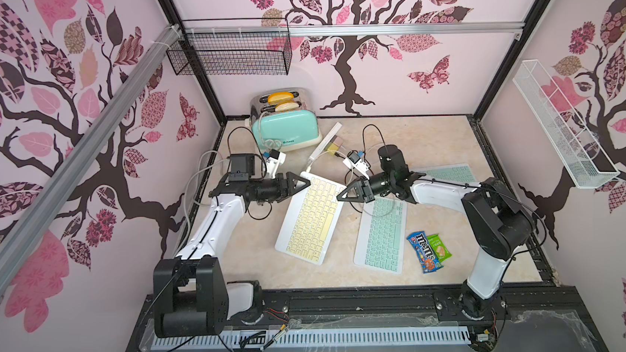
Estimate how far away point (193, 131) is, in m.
1.051
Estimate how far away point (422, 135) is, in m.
1.169
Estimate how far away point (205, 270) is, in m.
0.411
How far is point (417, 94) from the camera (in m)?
1.187
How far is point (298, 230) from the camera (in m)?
0.796
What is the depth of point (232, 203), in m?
0.567
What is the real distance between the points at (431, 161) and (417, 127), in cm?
18.5
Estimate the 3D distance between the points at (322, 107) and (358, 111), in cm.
16.9
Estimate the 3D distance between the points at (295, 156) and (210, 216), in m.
0.586
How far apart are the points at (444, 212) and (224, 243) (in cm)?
73.8
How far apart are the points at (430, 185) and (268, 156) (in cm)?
44.3
